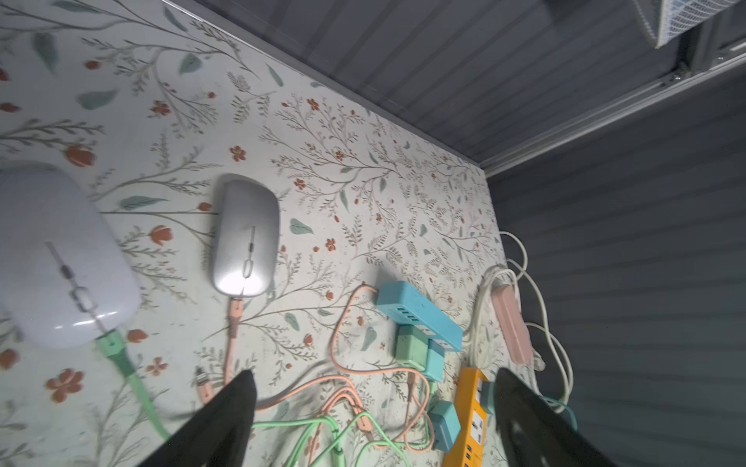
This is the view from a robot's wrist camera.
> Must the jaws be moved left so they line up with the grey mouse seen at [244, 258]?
yes
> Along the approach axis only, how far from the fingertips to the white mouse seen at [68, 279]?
approximately 2.8 in
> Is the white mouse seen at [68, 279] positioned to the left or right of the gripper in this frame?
left
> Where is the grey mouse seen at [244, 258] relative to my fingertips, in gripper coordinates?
left 4.6 in, down 1.6 in, forward 5.6 in
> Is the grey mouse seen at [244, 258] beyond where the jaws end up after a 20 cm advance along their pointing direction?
no
